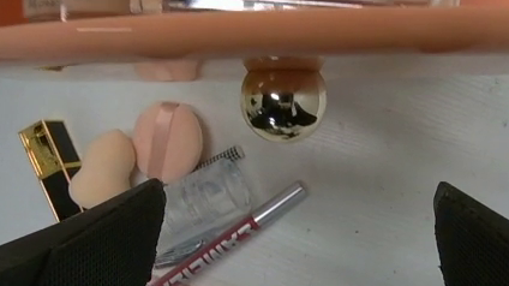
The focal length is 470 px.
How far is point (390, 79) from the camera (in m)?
0.319
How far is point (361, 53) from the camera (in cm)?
8.5
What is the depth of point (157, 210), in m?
0.144
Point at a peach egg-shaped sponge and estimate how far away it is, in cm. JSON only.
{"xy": [168, 132], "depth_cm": 32.4}
